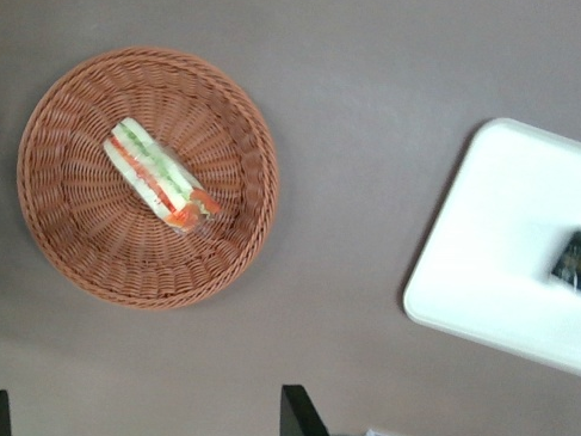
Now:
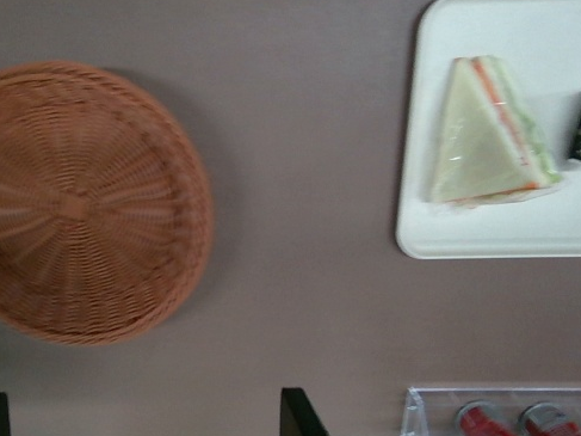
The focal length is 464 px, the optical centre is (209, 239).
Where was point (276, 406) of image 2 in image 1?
[250, 414]
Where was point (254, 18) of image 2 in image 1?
[353, 82]
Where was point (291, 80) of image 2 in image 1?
[364, 141]
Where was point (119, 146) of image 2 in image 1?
[209, 143]
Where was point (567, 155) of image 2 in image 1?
[548, 272]
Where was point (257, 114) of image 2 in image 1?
[328, 157]
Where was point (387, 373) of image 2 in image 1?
[354, 411]
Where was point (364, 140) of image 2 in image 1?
[403, 208]
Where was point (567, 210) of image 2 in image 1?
[536, 317]
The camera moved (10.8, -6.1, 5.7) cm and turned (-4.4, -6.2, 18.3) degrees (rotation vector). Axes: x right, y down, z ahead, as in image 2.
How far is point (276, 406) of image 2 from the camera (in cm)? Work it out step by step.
Same point in image 1: (250, 414)
Lens distortion: small
With the camera's turn undone = (250, 414) rotated by (4.4, 6.2, -18.3) degrees = (346, 349)
Disparity in x = 346 - 276 = 70 px
Pixels from centre = 346 - 209 = 137 px
Depth = (focal length * move right - pixels from centre * move ahead) / disparity = (464 * 10.8 - 137 * 5.7) / 70 = (5011.2 - 780.9) / 70 = 4230.3 / 70 = 60.4 cm
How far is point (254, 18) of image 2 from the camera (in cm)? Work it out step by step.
Same point in image 1: (353, 82)
Lens distortion: small
With the camera's turn undone = (353, 82) rotated by (4.4, 6.2, -18.3) degrees = (348, -13)
Disparity in x = 348 - 254 = 94 px
Pixels from centre = 348 - 209 = 139 px
Depth = (focal length * move right - pixels from centre * move ahead) / disparity = (464 * 10.8 - 139 * 5.7) / 94 = (5011.2 - 792.3) / 94 = 4218.9 / 94 = 44.9 cm
